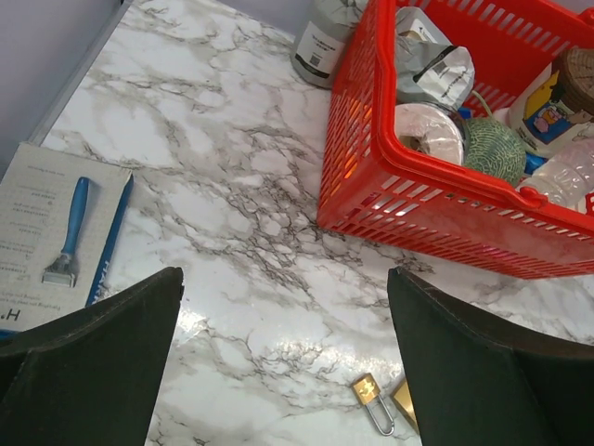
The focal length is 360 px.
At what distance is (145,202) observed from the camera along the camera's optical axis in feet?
1.447

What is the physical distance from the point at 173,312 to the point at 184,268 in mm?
306

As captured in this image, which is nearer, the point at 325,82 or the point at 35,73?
the point at 35,73

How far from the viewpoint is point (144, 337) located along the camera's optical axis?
11.3 centimetres

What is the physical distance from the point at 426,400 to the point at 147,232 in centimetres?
39.4

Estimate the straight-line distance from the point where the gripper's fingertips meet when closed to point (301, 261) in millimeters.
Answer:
334

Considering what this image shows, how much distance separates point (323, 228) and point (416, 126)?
0.609 feet

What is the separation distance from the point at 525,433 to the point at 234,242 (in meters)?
0.416

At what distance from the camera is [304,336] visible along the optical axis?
45.0cm

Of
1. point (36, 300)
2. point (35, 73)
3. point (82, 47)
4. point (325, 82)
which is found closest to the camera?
point (36, 300)

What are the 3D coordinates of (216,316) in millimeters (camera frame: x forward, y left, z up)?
(425, 97, -104)

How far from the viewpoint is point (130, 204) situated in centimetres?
43.4

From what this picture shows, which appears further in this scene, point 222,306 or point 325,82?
point 325,82

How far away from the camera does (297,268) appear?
477mm

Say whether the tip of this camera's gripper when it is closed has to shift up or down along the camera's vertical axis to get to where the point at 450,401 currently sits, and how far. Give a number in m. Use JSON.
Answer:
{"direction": "down", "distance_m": 0.024}

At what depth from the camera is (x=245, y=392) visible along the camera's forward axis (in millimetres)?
407

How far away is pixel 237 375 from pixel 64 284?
0.669ft

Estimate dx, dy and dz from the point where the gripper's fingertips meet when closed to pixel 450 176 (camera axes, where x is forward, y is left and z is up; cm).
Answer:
(13.7, -12.6, 5.9)

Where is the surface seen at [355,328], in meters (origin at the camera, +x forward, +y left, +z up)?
(0.475, -0.073, -0.132)

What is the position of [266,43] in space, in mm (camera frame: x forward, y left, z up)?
(587, 53, 299)

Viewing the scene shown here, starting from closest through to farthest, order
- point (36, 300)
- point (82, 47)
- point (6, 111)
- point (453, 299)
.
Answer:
point (453, 299) < point (36, 300) < point (6, 111) < point (82, 47)

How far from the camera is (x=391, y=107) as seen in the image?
292 mm

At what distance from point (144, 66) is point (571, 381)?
0.574m

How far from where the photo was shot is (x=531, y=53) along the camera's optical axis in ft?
1.655

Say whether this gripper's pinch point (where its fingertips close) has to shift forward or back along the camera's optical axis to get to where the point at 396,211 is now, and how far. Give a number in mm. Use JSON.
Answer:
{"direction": "forward", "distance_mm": 245}

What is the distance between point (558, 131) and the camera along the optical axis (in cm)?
49.3

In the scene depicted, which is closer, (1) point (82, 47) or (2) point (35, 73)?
(2) point (35, 73)
